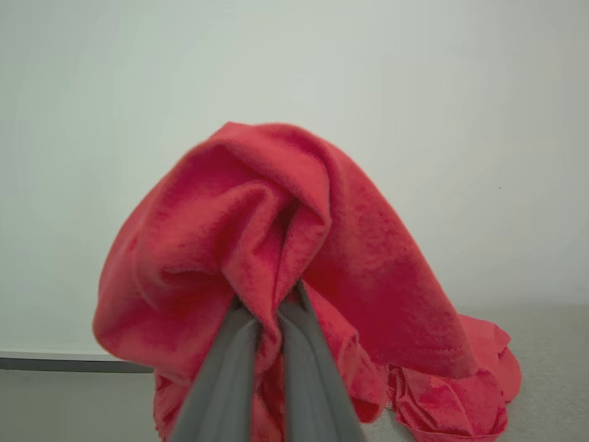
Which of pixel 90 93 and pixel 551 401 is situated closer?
pixel 551 401

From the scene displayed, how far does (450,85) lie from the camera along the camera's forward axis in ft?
2.268

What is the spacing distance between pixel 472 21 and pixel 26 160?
1012 mm

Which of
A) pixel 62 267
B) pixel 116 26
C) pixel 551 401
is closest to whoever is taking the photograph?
pixel 551 401

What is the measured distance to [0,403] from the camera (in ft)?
2.026

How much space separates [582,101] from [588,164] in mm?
154

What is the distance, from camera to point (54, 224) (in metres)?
0.657

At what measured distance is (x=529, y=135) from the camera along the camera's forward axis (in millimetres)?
734

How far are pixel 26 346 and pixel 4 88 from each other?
638mm

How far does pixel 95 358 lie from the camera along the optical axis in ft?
2.403

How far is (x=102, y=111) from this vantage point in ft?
2.045

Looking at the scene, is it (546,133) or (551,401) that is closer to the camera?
(551,401)

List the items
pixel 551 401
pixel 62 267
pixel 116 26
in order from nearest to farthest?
pixel 551 401 < pixel 116 26 < pixel 62 267

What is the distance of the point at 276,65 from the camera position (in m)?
0.645

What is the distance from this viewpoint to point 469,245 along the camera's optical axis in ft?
2.574

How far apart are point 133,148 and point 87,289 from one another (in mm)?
371

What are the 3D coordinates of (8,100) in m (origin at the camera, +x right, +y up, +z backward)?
(-0.608, 0.259, -0.594)

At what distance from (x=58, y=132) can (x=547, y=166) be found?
1.136 m

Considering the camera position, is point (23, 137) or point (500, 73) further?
point (500, 73)

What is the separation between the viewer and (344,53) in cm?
65.4

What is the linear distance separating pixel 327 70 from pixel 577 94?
59.8 centimetres

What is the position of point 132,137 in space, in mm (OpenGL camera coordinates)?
(-352, 181, -641)

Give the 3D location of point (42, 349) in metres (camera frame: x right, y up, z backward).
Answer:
(-0.678, -0.343, -0.719)
